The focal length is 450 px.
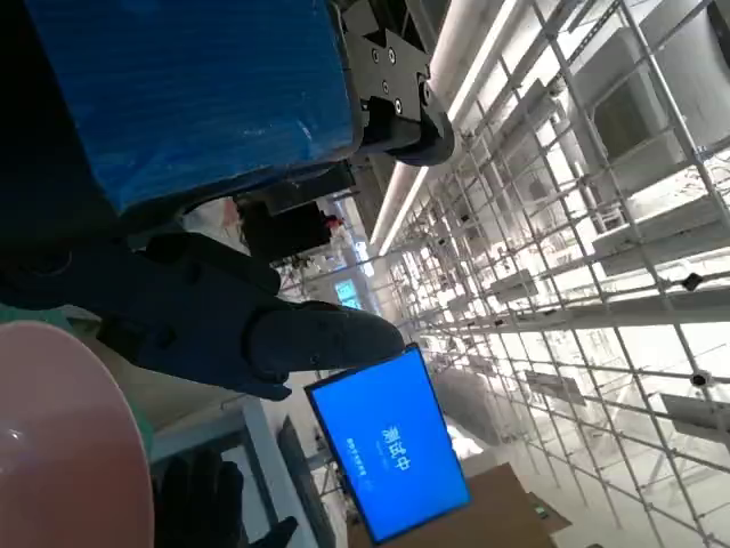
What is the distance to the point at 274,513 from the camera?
1.03m

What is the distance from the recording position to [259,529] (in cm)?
102.2

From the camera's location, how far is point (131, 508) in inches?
13.36

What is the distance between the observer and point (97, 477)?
346 millimetres
